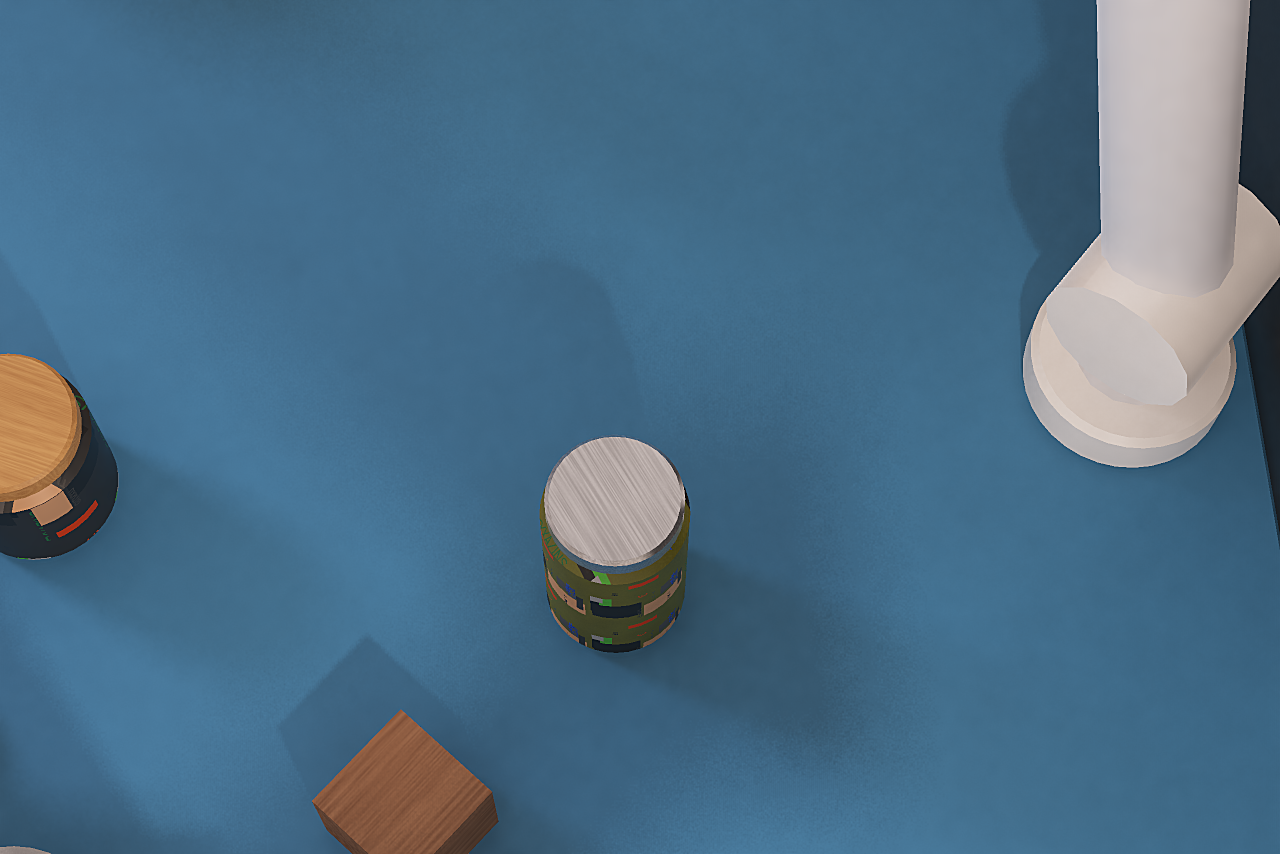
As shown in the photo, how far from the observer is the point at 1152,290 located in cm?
111.7

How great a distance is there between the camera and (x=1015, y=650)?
120.9 cm

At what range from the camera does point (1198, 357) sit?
112.7 cm

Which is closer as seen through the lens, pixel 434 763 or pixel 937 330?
pixel 434 763

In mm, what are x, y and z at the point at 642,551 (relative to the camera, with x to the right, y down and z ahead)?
(1, 58, 1088)

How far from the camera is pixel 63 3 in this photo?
1.357 metres

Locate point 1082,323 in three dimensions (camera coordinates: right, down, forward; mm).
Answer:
(217, -51, 1154)

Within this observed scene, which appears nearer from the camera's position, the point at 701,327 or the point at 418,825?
the point at 418,825

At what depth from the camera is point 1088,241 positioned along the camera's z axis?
1301 millimetres

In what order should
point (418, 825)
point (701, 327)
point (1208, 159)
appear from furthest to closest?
1. point (701, 327)
2. point (418, 825)
3. point (1208, 159)

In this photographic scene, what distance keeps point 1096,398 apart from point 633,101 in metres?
0.314

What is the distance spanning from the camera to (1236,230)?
113.3cm

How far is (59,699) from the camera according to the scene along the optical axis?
1196 millimetres

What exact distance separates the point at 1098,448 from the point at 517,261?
330 mm

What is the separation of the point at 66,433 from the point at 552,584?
0.249 metres

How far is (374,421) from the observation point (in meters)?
1.257

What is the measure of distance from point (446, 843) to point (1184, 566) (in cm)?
41.2
